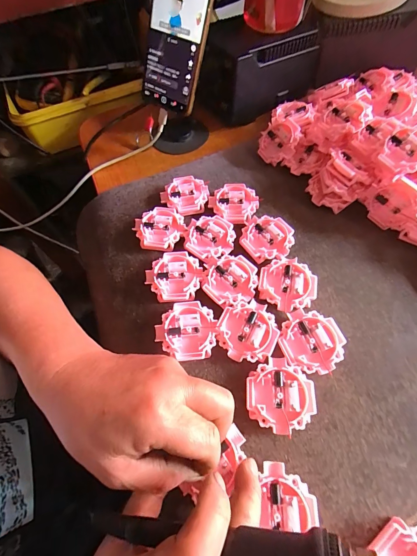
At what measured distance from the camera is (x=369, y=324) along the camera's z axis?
0.876 feet

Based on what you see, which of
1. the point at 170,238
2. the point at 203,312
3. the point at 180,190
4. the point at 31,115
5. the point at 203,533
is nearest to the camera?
the point at 203,533

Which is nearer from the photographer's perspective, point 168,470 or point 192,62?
point 168,470

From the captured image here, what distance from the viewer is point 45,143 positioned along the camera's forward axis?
0.484m

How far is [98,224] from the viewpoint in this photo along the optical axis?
1.127ft

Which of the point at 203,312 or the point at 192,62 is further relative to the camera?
the point at 192,62

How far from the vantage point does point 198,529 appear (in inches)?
5.71

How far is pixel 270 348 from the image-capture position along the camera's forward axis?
0.819 ft

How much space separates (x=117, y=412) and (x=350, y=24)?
0.533 meters

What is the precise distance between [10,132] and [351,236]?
56.3cm

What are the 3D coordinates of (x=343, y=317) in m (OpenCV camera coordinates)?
(0.125, 0.036, 0.272)

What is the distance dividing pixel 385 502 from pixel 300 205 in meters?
0.275

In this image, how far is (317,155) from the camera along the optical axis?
35.1cm

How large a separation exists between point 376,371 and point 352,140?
244 mm

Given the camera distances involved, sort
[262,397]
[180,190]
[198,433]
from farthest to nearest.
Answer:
1. [180,190]
2. [262,397]
3. [198,433]

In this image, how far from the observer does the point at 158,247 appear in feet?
1.008

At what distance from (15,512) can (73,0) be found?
54.5 cm

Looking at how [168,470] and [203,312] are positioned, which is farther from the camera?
[203,312]

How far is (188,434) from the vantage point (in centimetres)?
17.4

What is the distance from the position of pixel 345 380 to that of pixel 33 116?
1.795 feet

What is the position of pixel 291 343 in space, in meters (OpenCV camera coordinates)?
(0.072, 0.057, 0.255)

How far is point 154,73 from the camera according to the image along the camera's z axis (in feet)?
1.127

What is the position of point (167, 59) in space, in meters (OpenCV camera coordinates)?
(-0.048, -0.254, 0.332)
